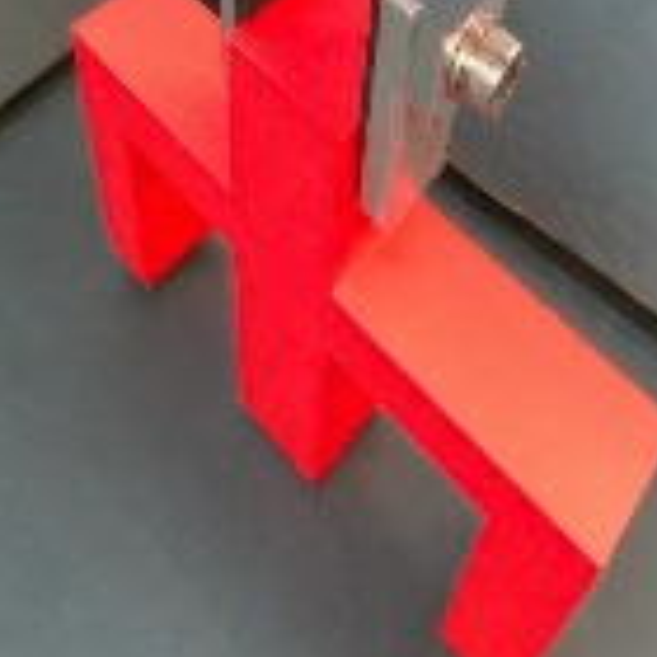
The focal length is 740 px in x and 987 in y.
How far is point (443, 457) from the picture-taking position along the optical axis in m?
0.156

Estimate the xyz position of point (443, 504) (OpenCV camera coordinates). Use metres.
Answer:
(0.032, 0.037, 0.212)

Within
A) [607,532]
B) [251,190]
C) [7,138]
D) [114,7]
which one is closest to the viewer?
[607,532]

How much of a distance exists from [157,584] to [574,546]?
11.0 centimetres

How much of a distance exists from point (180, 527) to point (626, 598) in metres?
0.120

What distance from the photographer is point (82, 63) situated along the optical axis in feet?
0.637

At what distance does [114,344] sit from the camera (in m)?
0.231

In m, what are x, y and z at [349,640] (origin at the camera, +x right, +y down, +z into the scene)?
(0.005, 0.060, 0.193)

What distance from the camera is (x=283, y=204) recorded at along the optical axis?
0.154 meters

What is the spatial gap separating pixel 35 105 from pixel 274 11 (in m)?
0.171

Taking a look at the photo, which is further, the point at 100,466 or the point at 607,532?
the point at 100,466

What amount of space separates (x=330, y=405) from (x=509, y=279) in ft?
0.179

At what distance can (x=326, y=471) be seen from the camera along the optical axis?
0.701ft

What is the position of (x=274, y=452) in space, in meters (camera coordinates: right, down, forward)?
(-0.016, 0.027, 0.217)

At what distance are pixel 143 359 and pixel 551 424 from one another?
130 mm

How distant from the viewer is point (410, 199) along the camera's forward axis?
141 mm

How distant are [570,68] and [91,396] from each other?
0.570 ft

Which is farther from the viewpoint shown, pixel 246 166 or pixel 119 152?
pixel 119 152

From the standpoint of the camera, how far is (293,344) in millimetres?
182

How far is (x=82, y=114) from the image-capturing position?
27.8cm

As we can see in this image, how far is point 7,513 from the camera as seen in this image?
0.666 ft

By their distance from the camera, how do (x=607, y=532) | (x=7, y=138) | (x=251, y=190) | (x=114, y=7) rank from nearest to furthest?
(x=607, y=532), (x=251, y=190), (x=114, y=7), (x=7, y=138)

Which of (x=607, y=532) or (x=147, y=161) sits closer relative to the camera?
(x=607, y=532)
